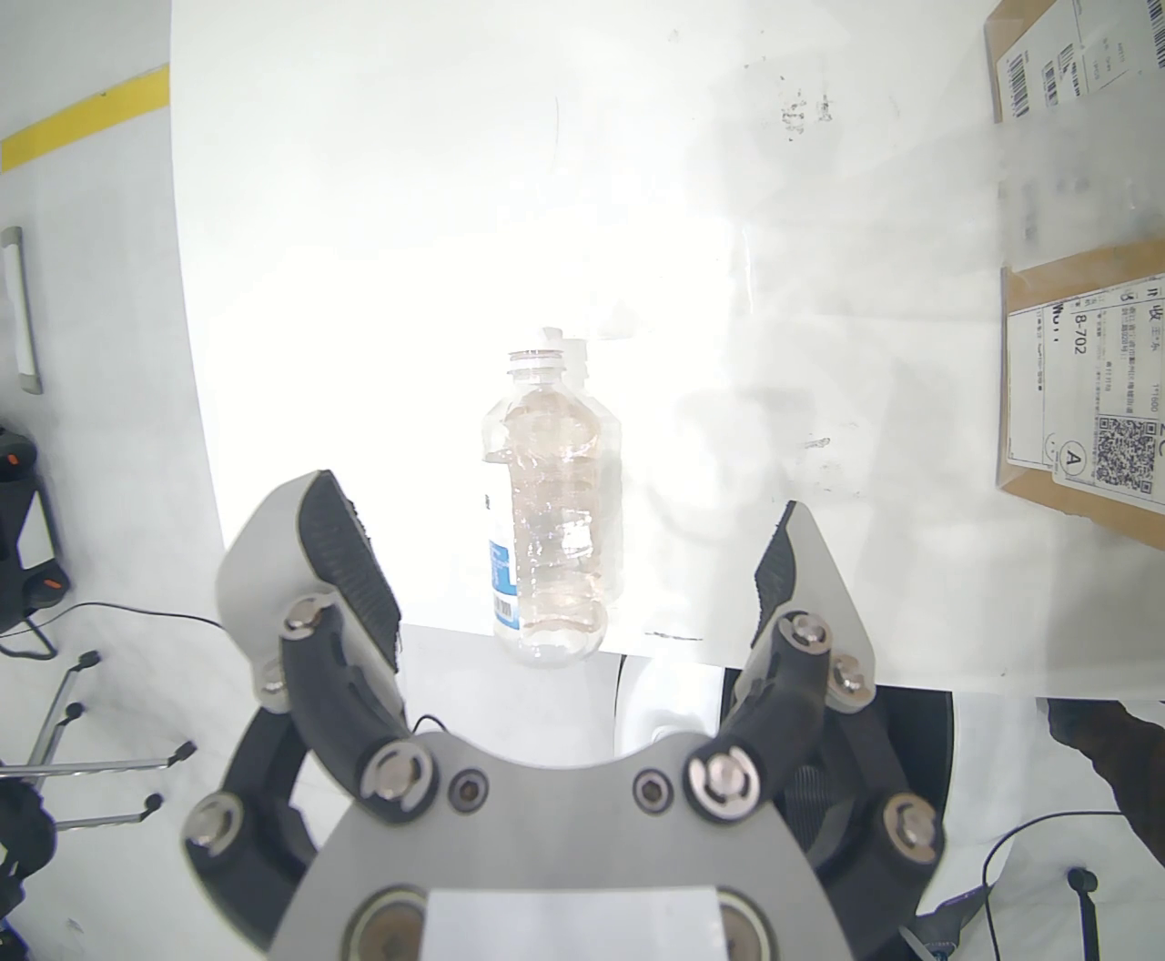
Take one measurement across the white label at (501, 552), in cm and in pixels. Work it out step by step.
True size: about 8.9 cm
Edge pixels: (496, 464), (506, 627)
Size in pixels = sqrt((506 - 496)^2 + (627 - 464)^2) = 163 px
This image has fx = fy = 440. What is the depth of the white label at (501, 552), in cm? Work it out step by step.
Distance from the camera = focal length * true size / size in pixels = 440 * 8.9 / 163 = 24.0 cm
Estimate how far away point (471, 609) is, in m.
0.309
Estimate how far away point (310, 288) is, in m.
0.279
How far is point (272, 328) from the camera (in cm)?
29.2
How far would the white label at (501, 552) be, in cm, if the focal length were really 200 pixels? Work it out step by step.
Distance from the camera = focal length * true size / size in pixels = 200 * 8.9 / 163 = 10.9 cm
